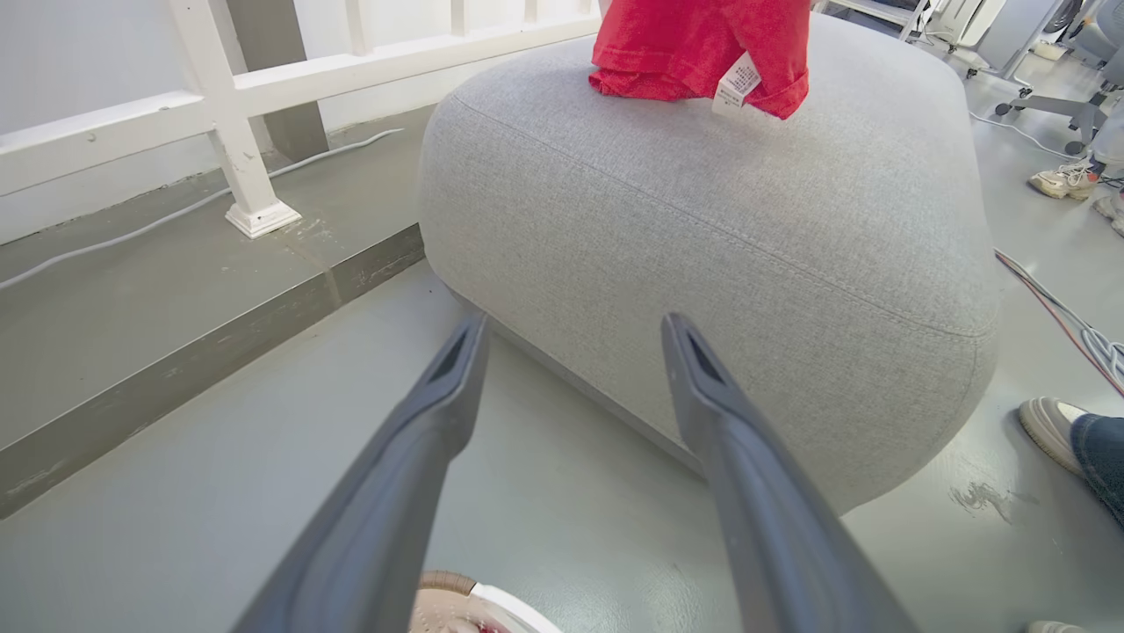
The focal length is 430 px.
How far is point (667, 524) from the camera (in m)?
0.47
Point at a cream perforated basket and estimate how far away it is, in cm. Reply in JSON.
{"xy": [462, 605], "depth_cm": 28.6}
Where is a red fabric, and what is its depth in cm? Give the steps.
Location: (673, 42)
Opposite edges: (593, 54), (805, 59)
Apparent size = sqrt((805 - 593)^2 + (59 - 54)^2) = 212 px
Real size ≈ 16.3 cm
Depth = focal length * real size / apparent size = 430 * 16.3 / 212 = 33.1 cm
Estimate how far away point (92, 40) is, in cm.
52.9
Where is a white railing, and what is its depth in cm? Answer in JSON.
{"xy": [99, 143], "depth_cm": 40.7}
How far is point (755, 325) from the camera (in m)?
0.32
